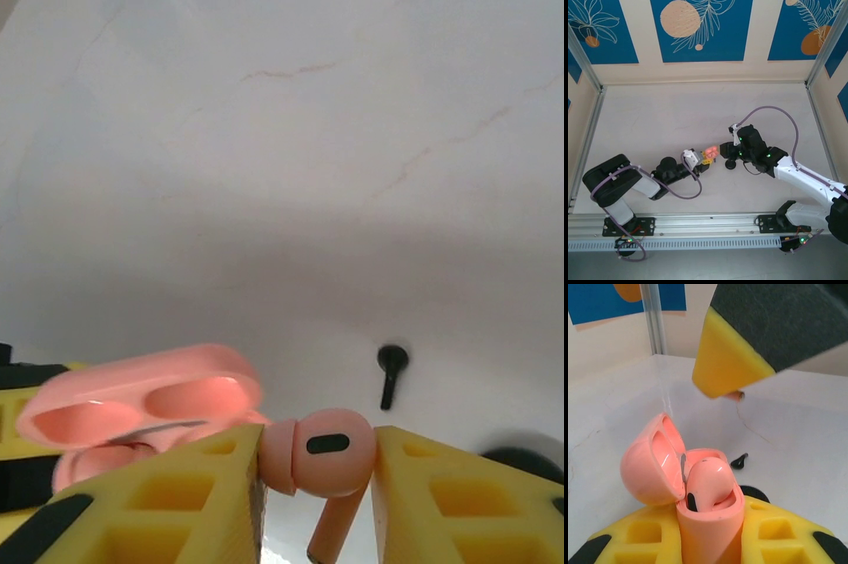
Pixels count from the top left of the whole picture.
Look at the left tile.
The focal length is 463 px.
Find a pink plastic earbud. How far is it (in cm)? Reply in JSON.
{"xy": [319, 449], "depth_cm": 8.0}
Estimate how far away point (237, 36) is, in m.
0.365
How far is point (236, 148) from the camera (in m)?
0.329
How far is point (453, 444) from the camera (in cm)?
21.6
